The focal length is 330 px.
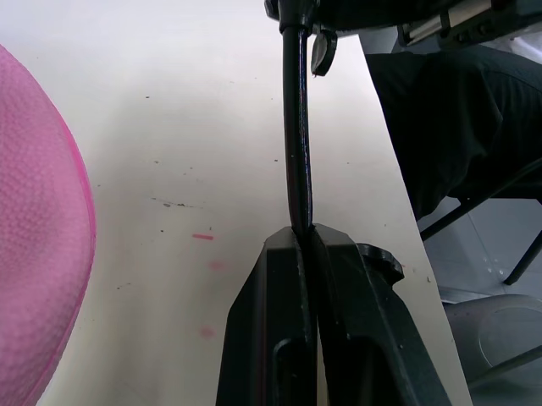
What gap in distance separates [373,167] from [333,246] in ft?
0.554

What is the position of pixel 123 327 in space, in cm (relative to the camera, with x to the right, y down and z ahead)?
(-6.1, 5.0, 13.5)

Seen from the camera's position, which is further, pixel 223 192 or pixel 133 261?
pixel 223 192

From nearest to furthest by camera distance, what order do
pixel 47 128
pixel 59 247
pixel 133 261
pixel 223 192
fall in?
1. pixel 59 247
2. pixel 47 128
3. pixel 133 261
4. pixel 223 192

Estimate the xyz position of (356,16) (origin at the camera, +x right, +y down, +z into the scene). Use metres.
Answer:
(0.031, -0.070, 0.122)

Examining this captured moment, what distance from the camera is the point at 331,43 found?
118 mm

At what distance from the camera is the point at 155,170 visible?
202 millimetres

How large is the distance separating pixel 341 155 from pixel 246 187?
76mm

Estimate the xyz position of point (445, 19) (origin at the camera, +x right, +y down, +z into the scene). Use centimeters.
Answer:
(6.8, -7.4, 13.1)

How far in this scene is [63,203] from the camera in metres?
0.101

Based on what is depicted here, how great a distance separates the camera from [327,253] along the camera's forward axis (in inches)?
2.90

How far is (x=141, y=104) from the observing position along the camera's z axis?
0.247 metres

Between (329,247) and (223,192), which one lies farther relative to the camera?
(223,192)

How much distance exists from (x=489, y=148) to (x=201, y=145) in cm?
62.6

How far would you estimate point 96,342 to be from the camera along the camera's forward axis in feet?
0.426

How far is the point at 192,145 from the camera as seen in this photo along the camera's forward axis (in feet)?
0.729

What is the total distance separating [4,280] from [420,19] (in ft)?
0.542

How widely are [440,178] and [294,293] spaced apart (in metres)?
0.668

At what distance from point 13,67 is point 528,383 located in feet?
1.189

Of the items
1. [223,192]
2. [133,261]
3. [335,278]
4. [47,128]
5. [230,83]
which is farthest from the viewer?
[230,83]

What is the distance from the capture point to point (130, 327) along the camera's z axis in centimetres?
13.5

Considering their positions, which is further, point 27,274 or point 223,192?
point 223,192

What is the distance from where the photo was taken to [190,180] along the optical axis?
199 mm
